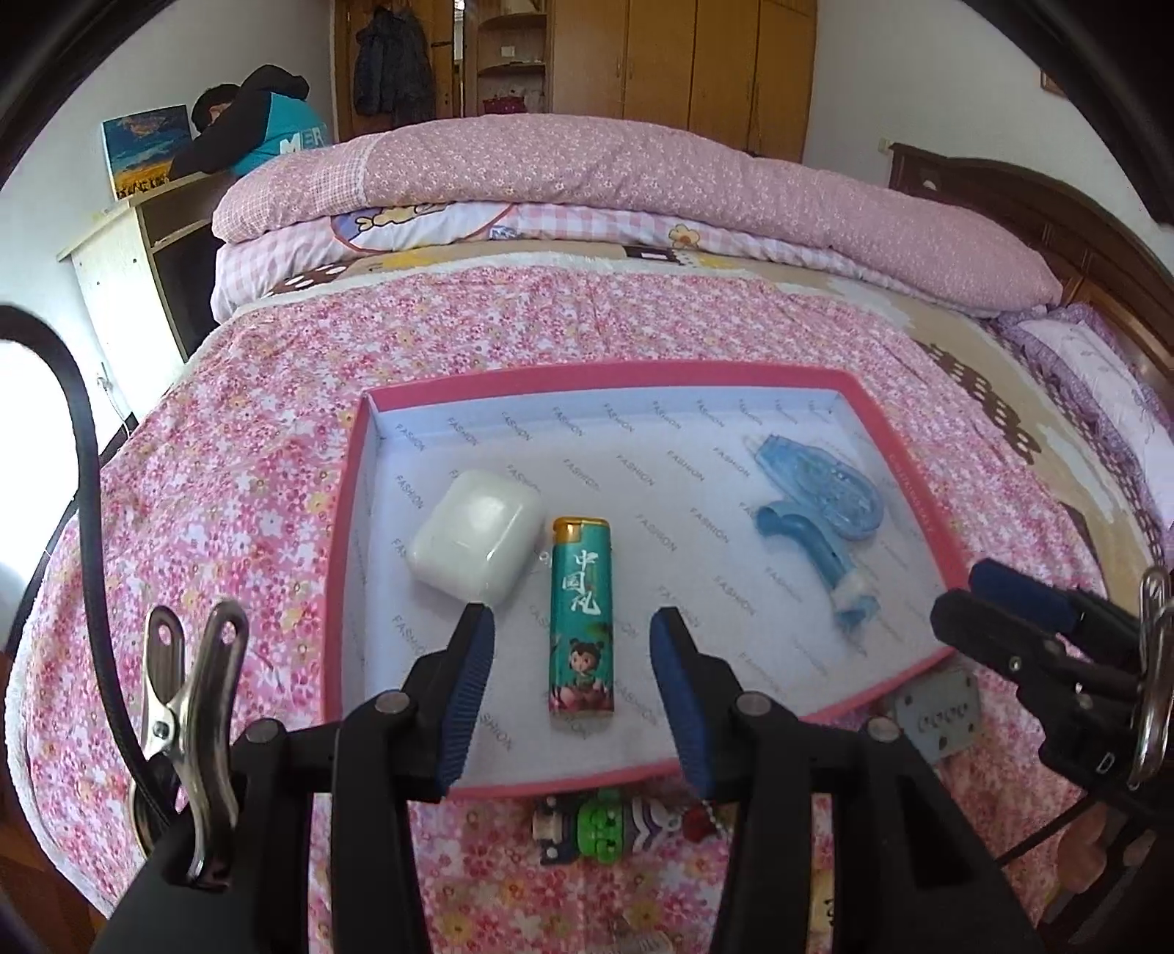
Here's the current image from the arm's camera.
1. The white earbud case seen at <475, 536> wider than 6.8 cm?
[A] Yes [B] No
B
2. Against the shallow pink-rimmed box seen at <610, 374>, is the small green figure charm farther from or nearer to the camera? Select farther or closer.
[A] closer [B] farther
A
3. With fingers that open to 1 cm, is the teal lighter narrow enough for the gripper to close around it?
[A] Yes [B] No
B
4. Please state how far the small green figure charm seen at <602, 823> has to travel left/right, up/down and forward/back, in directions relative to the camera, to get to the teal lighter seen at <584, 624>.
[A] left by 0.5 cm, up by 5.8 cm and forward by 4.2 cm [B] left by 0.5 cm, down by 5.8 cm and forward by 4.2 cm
A
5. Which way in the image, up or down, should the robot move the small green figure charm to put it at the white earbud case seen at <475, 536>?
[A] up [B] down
A
